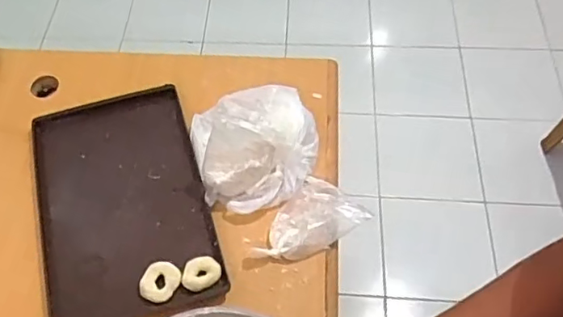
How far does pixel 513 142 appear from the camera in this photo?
71.88 inches

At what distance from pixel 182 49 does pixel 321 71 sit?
1155mm

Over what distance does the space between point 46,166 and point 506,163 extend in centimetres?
149.4

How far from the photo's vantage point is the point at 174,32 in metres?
2.08

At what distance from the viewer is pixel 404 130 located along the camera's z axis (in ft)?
5.89

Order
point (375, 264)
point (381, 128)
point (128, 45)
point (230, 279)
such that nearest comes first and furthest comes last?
point (230, 279) → point (375, 264) → point (381, 128) → point (128, 45)

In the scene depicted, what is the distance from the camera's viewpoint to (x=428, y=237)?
5.271 ft

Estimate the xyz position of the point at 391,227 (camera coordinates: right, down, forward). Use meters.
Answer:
(0.309, 0.196, 1.609)

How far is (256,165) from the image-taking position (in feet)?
2.56

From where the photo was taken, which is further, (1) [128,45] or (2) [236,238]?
(1) [128,45]

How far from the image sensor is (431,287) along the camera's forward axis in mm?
1560

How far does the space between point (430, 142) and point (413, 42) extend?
371 millimetres

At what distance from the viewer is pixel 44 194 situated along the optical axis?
819mm

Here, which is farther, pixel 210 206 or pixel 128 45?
pixel 128 45

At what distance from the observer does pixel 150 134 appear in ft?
2.82

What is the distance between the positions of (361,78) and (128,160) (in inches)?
49.71

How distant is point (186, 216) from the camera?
80.6 cm

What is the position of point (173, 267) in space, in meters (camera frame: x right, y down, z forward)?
(-0.148, 0.148, 0.751)

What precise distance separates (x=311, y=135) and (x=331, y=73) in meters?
0.15

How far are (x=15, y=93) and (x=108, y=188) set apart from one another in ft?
0.91

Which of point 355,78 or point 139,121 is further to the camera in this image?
point 355,78

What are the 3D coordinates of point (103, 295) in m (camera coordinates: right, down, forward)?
(-0.238, 0.183, 0.729)

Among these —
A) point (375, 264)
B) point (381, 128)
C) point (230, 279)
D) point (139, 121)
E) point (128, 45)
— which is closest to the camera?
point (230, 279)
